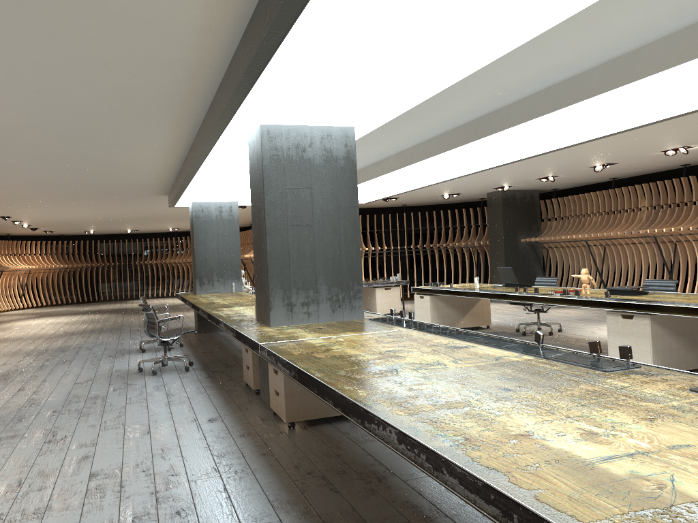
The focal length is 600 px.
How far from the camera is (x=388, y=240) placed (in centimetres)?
2178

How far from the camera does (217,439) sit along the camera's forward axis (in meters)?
4.55

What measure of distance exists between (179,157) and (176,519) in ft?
19.1

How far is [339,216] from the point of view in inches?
218

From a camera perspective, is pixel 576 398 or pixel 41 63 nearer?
pixel 576 398

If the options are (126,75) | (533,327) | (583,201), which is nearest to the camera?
(126,75)

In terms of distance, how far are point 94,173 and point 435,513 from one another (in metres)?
7.80

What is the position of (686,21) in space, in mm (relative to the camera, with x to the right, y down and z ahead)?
(2224, -1517, 3988)

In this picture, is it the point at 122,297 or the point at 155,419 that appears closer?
the point at 155,419

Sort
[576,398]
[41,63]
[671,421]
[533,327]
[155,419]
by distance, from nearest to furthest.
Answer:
[671,421] < [576,398] < [41,63] < [155,419] < [533,327]

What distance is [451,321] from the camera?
991 cm

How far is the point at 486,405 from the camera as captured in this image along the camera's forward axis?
2262 mm

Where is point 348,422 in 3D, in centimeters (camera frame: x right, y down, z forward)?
(0, 137, 484)

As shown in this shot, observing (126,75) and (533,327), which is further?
(533,327)

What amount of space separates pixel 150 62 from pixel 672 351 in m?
5.30

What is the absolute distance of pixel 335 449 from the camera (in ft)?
13.7

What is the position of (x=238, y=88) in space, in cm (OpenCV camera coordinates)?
(-77, -113, 420)

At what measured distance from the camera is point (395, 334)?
4.40 m

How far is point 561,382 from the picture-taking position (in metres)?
2.59

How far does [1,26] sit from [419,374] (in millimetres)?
3113

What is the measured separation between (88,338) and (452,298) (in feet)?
23.0

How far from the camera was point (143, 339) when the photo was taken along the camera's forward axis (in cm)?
1110

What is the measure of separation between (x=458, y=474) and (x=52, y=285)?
27.8 metres
